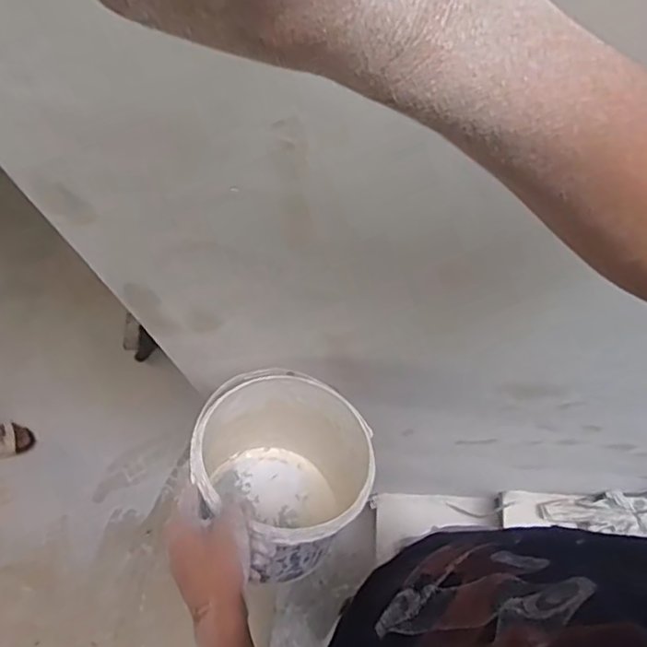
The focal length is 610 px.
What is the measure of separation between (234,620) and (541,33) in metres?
0.474

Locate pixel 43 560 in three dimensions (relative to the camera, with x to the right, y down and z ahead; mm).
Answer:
(-864, 733, 1883)

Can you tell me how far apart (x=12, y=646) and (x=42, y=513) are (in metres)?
0.373

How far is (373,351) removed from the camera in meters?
0.701

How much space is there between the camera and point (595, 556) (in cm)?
38.1

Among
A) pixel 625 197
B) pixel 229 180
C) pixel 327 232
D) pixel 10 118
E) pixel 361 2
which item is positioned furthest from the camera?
pixel 327 232

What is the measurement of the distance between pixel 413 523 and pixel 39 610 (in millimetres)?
1162

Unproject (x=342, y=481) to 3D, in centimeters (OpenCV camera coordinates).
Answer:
(2.4, 20.2, 77.8)

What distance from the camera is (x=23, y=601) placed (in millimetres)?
1832

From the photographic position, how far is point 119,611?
183.0 cm

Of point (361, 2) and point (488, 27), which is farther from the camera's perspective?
point (488, 27)

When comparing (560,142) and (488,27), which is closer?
(488,27)

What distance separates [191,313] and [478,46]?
487 millimetres

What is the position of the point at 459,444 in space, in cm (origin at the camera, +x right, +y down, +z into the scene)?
(23.2, 20.7, 104.1)

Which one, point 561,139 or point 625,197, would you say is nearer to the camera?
point 561,139

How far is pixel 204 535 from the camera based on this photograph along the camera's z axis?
0.542 meters

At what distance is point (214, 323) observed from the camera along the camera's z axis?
647 millimetres

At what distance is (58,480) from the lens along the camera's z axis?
1.968m

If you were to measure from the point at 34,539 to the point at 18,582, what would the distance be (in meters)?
0.127

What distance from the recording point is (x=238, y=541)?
536mm

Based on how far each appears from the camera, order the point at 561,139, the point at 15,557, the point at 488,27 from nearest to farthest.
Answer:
1. the point at 488,27
2. the point at 561,139
3. the point at 15,557

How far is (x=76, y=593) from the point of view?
1833mm
